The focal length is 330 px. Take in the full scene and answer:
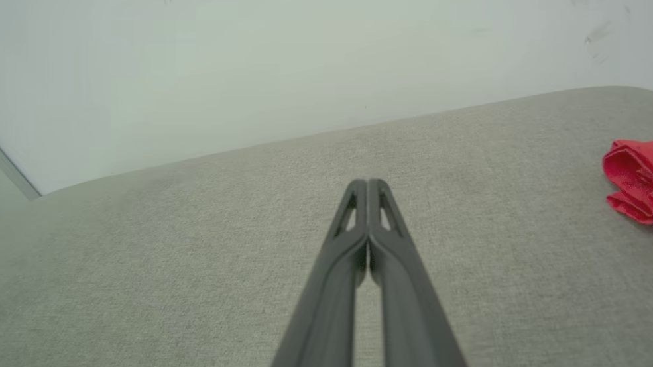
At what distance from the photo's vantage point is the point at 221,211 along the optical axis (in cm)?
37.4

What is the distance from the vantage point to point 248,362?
0.221 m

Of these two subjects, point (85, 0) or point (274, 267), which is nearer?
point (274, 267)

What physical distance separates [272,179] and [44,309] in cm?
24.8

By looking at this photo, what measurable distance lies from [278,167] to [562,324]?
13.45 inches

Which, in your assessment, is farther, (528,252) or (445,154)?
(445,154)

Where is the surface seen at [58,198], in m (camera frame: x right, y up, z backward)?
(-0.477, -0.026, -0.620)

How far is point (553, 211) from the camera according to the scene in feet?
0.779

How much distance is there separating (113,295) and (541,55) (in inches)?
28.08

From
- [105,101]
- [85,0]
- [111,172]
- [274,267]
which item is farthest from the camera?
[111,172]

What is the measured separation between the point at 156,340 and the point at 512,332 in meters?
0.250

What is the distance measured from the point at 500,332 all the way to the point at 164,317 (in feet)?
0.810

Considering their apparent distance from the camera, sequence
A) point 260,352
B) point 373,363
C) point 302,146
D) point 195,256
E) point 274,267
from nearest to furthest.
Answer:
1. point 373,363
2. point 260,352
3. point 274,267
4. point 195,256
5. point 302,146

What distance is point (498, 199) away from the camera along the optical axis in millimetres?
264

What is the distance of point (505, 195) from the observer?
266mm

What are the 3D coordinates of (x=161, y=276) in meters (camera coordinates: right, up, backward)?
(-0.149, -0.084, -0.312)

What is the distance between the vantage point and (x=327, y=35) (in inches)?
23.63

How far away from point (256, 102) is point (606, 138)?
0.607m

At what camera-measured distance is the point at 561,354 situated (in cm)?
16.6

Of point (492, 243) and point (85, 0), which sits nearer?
point (492, 243)

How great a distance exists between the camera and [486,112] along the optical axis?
41.1 cm

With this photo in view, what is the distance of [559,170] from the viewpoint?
0.894 ft

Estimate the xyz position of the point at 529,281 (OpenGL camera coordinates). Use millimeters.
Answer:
(133, -65, -201)
